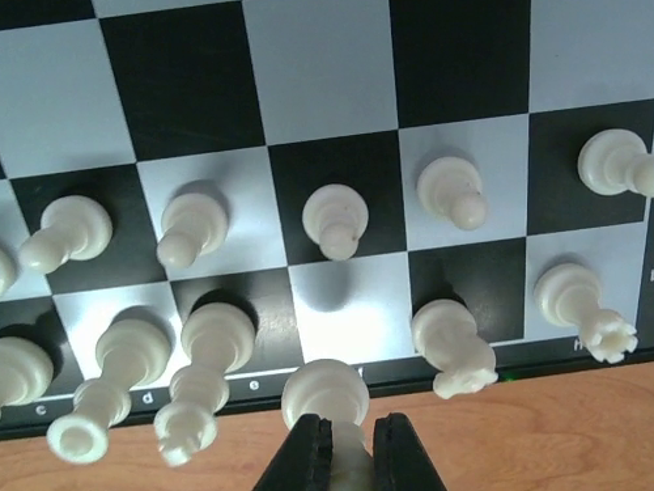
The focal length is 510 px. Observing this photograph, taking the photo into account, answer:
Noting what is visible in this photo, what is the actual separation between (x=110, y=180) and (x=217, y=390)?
57mm

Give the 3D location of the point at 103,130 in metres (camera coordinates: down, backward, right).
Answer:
(-0.027, -0.122, -0.052)

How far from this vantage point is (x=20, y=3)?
0.112 meters

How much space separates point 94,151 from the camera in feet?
0.406

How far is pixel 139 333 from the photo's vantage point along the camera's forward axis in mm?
135

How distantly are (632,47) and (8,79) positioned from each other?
142mm

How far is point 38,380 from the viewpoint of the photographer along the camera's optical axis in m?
0.139

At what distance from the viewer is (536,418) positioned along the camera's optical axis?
175mm

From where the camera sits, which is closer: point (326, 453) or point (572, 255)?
point (326, 453)

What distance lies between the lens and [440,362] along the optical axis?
127 mm

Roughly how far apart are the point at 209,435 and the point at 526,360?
0.093m

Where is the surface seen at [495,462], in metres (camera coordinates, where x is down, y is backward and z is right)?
(0.080, -0.183, 0.062)

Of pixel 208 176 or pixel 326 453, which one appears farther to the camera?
pixel 208 176

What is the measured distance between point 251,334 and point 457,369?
0.054m

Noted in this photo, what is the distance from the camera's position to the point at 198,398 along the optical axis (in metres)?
0.109

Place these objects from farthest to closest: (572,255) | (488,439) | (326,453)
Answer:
(488,439) → (572,255) → (326,453)

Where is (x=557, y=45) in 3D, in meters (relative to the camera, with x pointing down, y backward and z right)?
(-0.046, -0.116, 0.053)

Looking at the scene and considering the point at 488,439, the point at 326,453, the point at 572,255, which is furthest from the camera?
the point at 488,439

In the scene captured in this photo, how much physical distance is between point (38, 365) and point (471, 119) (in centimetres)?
13.0

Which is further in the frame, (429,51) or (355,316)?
(355,316)

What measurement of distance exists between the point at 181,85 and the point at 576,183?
0.325 ft

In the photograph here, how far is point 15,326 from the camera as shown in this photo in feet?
0.462

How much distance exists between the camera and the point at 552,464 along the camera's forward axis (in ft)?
0.601
